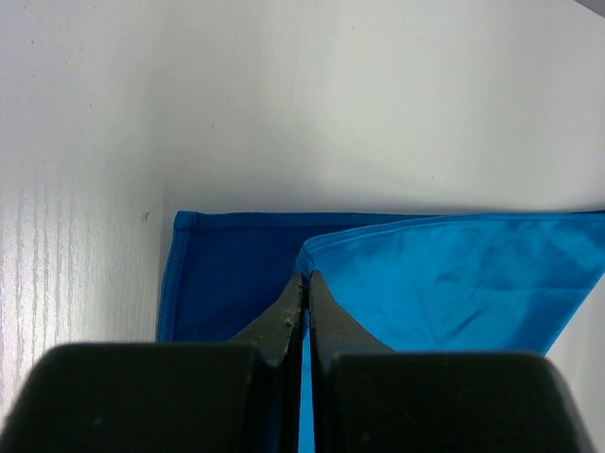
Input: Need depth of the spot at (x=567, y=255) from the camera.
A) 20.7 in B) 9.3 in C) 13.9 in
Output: C
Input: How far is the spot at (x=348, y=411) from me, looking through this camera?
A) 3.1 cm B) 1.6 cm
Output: A
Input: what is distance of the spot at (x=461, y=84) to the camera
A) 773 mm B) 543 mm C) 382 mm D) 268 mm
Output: D
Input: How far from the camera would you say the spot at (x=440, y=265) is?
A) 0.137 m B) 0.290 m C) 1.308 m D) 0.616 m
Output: B
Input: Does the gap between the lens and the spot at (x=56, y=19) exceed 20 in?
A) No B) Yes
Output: A
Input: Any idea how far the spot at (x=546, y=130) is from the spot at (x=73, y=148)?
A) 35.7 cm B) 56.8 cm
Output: A
